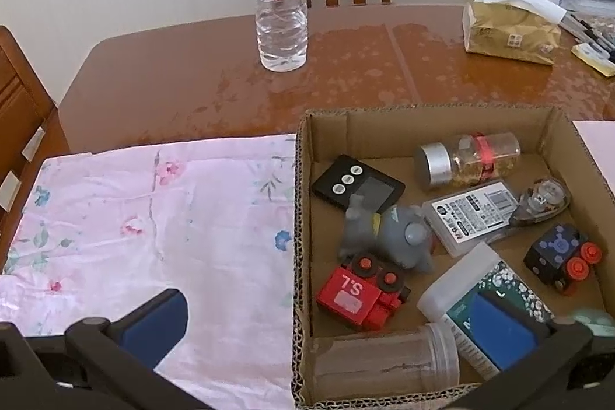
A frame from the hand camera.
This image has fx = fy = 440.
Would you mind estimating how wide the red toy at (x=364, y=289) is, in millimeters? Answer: 49
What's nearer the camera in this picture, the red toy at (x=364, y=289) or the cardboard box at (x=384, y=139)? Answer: red toy
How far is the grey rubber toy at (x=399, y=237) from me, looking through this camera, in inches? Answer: 11.9
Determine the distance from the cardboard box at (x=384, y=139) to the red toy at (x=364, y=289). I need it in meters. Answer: 0.156
